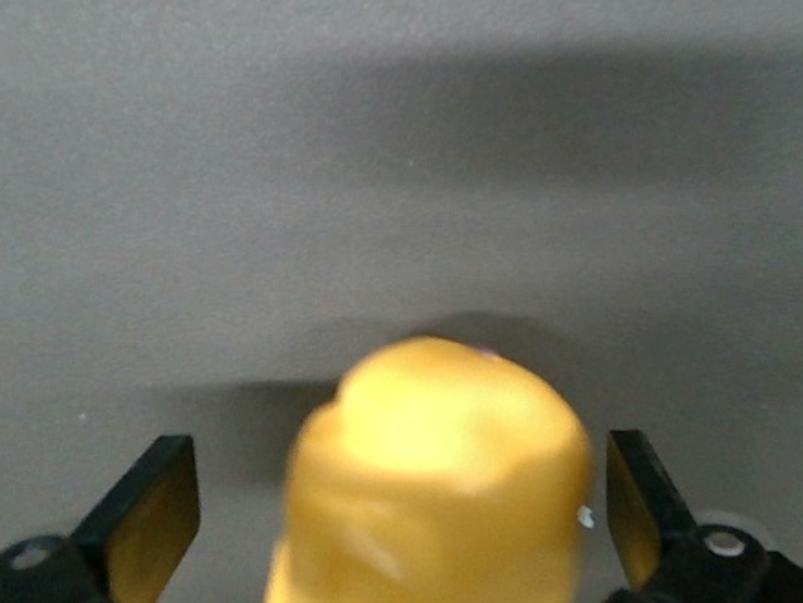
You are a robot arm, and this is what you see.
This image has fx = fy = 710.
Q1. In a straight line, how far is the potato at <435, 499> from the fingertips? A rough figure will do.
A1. 3cm

